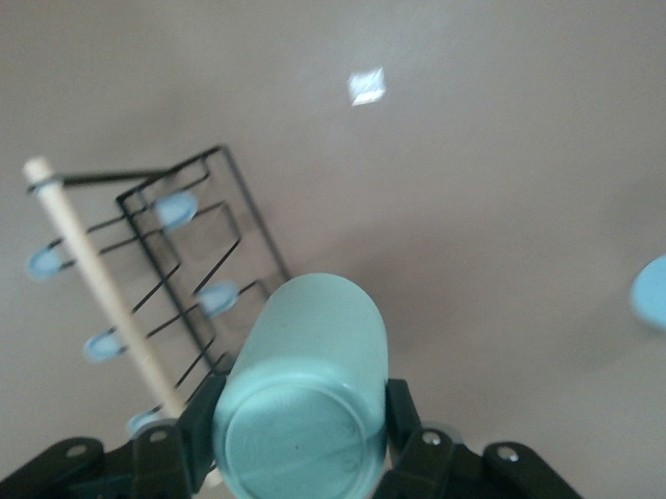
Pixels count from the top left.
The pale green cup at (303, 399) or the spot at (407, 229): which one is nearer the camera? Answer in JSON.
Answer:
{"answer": "pale green cup at (303, 399)"}
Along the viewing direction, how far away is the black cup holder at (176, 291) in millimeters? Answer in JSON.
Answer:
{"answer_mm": 447}
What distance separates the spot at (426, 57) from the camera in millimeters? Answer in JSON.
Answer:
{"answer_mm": 370}
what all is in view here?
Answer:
A cup held in a black gripper, a wire rack with a wooden bar, a blue round object at the right edge and a small shiny square on a plain surface.
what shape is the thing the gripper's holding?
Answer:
It's roughly cylindrical with a round base.
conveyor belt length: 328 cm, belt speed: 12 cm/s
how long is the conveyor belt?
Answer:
328 cm
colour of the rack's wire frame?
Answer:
The wire frame is black.
